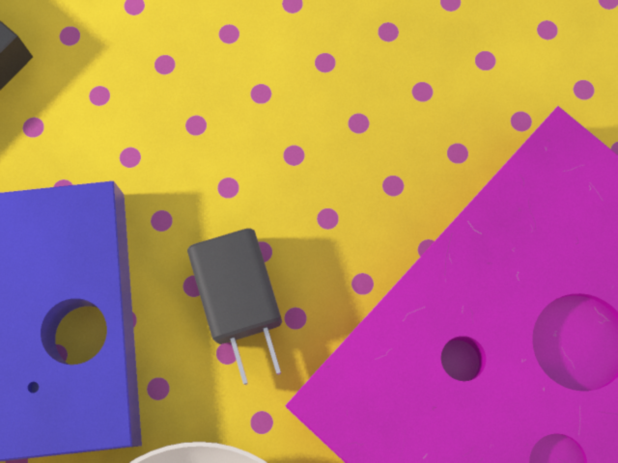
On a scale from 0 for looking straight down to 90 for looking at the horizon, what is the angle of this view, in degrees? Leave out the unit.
12
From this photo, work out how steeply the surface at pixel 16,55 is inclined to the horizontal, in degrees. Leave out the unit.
90
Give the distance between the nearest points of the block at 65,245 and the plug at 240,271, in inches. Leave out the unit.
1
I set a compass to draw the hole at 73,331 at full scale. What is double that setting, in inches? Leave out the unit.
1
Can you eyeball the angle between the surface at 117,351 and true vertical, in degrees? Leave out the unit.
90
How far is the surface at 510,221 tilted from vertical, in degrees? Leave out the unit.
90
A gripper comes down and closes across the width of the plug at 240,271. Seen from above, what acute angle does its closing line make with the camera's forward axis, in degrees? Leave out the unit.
73
